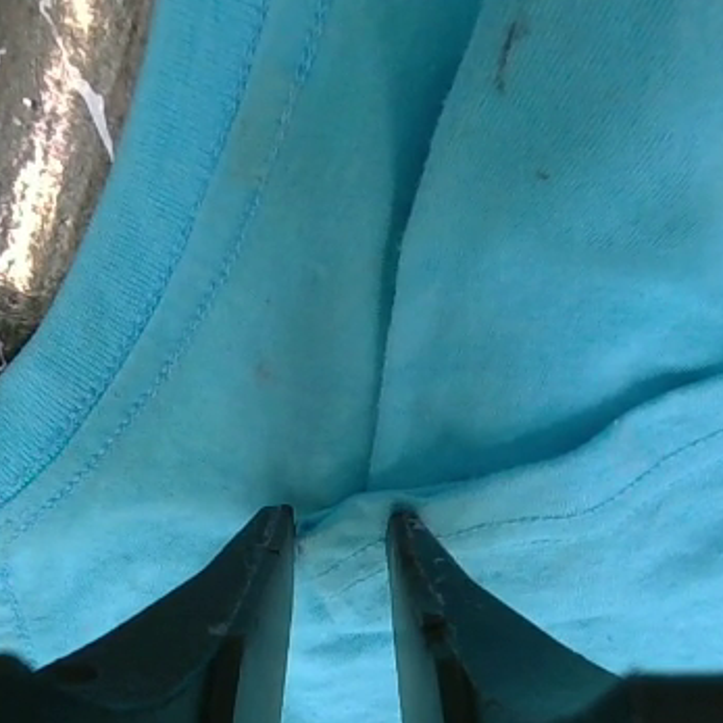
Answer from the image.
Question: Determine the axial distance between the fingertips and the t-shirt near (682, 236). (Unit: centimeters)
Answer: 1.8 cm

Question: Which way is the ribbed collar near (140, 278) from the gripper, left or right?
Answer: Left

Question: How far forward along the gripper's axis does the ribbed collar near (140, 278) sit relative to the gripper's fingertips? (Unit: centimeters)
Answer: 1.8 cm

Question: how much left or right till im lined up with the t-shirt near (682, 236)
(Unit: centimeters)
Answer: 5.1 cm right

